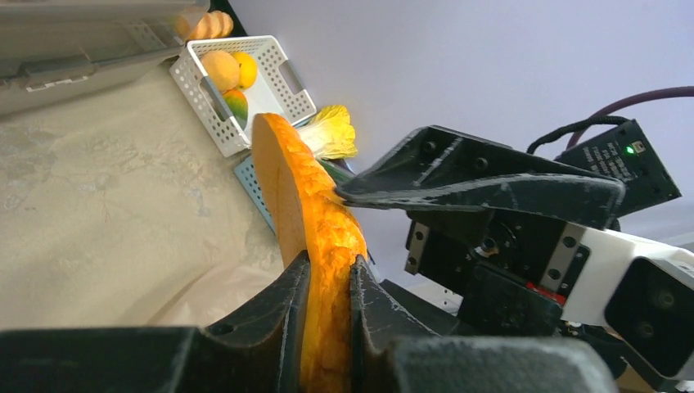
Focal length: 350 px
**Question:** Depth estimate for the point at column 168, row 60, please. (Unit: cm) Leave out the unit.
**Answer:** 65.5

**Question:** what depth is the point at column 27, row 100 at
(Unit: cm) Leave out the unit.
**Answer:** 41.0

**Question:** Between the point at column 27, row 100 and the point at column 573, row 50, how far is it? (Unit: cm) Leave out the unit.
**Answer:** 85.2

